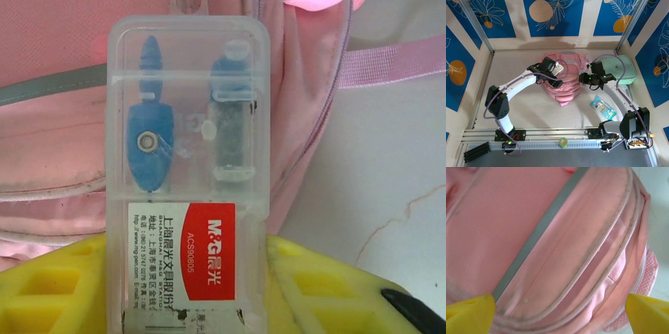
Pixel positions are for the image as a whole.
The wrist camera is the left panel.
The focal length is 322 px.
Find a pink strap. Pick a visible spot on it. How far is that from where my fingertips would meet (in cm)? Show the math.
Where the fingertips would meet: pixel (187, 252), depth ≈ 9.4 cm
Pink strap: pixel (389, 65), depth ≈ 21.0 cm
Ahead = object depth - fingertip depth = 21.0 - 9.4 = 11.6 cm
Right of the fingertips ≈ 13.5 cm
Down from the fingertips ≈ -8.2 cm
Straight-line distance = sqrt(ahead^2 + right^2 + down^2) = sqrt(11.6^2 + 13.5^2 + (-8.2)^2) = 19.6 cm
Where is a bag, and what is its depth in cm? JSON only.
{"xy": [21, 48], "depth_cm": 18.8}
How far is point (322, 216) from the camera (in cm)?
22.2
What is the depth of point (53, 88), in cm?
16.3
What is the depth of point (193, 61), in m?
0.096
